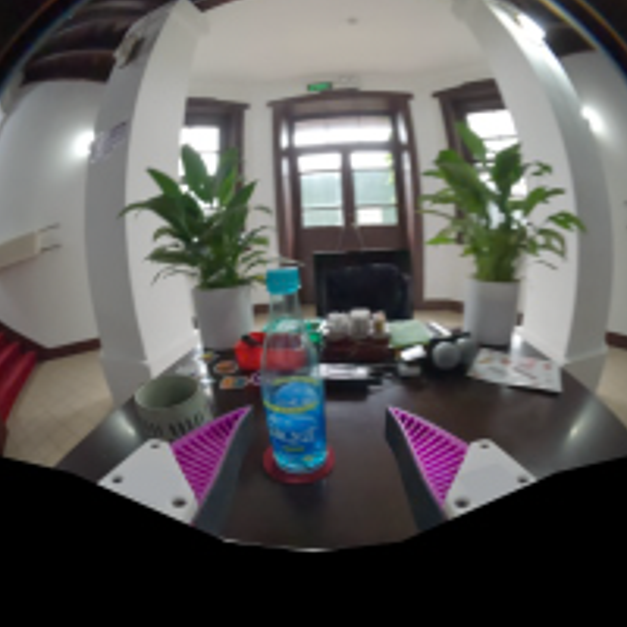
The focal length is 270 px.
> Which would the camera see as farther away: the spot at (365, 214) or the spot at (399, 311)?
The spot at (365, 214) lies farther out.
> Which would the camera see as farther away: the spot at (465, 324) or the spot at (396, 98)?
The spot at (396, 98) lies farther out.
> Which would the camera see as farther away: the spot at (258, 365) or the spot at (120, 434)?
The spot at (258, 365) lies farther out.
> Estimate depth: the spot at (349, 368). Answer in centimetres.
It's 48.1 centimeters away.
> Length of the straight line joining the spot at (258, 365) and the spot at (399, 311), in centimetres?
Straight line: 71.3 centimeters.
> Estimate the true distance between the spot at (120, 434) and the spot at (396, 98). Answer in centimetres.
Estimated: 386.0 centimeters.
